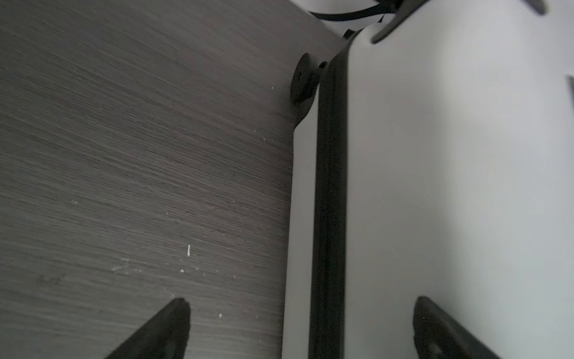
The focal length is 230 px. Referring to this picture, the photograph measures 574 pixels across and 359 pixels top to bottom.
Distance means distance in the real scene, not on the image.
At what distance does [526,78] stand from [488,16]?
0.033 meters

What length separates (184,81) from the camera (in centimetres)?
27.6

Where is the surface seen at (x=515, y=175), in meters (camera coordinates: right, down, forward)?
(0.098, -0.002, 0.094)

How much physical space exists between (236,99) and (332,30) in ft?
0.779

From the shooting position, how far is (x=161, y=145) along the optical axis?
0.248 metres

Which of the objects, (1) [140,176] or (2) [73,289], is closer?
(2) [73,289]

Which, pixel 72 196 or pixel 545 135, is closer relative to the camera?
pixel 545 135

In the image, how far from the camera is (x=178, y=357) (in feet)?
0.298

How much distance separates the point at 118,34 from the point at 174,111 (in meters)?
0.096

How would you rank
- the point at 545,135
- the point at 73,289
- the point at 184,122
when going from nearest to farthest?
1. the point at 545,135
2. the point at 73,289
3. the point at 184,122

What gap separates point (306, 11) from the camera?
1.282 ft

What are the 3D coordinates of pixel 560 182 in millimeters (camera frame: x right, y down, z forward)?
(118, 1, 94)

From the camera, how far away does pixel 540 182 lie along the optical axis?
93mm

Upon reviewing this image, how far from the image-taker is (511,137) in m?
0.097

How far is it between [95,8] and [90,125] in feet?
0.422

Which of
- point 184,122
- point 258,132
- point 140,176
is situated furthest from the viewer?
point 258,132

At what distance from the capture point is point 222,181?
0.863 ft

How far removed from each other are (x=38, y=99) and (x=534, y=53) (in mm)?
359

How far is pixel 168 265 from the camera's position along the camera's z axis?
22.3cm

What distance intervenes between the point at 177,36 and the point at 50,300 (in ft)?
0.898

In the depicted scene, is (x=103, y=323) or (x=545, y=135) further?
(x=103, y=323)

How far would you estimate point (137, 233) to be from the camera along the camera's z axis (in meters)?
0.221

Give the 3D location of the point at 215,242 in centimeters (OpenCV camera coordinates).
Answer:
(-7.4, 6.1, 24.5)
